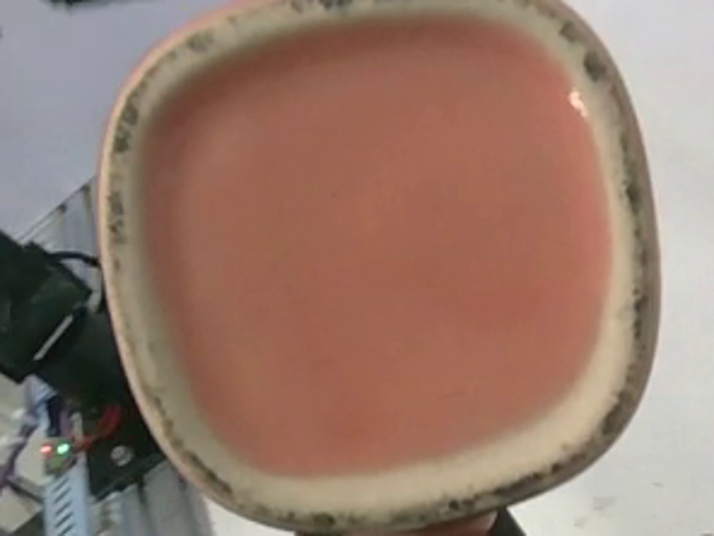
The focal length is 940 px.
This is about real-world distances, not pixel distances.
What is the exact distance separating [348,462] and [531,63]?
3.6 cm

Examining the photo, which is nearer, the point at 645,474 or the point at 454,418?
the point at 454,418

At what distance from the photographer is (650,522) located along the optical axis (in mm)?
403

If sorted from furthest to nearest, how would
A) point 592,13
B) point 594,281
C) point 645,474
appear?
point 592,13 > point 645,474 > point 594,281

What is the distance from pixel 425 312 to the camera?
7.8cm

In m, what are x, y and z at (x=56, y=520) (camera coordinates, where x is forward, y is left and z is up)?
(0.648, 0.208, -0.175)

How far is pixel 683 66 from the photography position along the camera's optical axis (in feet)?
1.903

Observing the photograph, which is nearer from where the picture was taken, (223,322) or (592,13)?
(223,322)

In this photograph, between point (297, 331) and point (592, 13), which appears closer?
point (297, 331)

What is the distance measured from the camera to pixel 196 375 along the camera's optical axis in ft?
0.261

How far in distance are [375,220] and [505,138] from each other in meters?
0.012

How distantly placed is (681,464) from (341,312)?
375mm

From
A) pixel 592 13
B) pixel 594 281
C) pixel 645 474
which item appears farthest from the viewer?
pixel 592 13

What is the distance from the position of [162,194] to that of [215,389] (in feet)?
0.055

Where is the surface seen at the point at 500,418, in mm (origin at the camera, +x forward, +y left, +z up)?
(79, -12, -13)

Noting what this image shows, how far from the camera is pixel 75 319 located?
2.156 feet

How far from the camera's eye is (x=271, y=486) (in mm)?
81

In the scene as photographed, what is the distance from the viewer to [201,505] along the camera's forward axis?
1.891 ft

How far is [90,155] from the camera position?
94.6 centimetres

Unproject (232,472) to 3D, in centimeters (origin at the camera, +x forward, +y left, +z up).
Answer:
(8.0, 1.1, -1.8)

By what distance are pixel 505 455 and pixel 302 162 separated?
30 millimetres

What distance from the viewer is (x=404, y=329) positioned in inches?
3.09

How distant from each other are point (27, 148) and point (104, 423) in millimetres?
362
